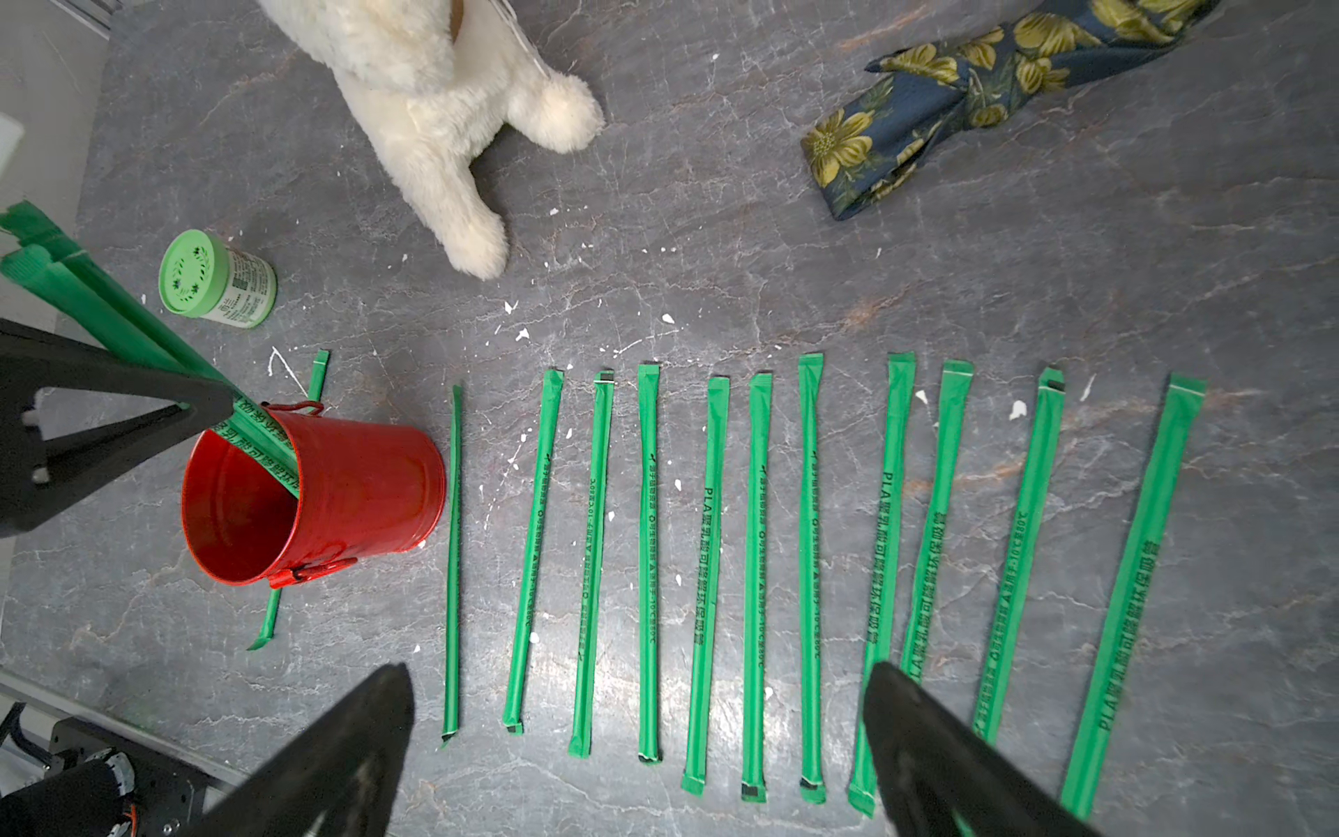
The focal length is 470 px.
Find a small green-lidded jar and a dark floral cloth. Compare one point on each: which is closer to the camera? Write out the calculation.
Small green-lidded jar: at (216, 283), depth ≈ 38.1 cm
Dark floral cloth: at (946, 88), depth ≈ 25.4 cm
Compare the depths: 25.4 < 38.1
Closer: dark floral cloth
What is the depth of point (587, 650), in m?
0.312
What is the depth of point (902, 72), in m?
0.264
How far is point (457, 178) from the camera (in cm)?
31.4
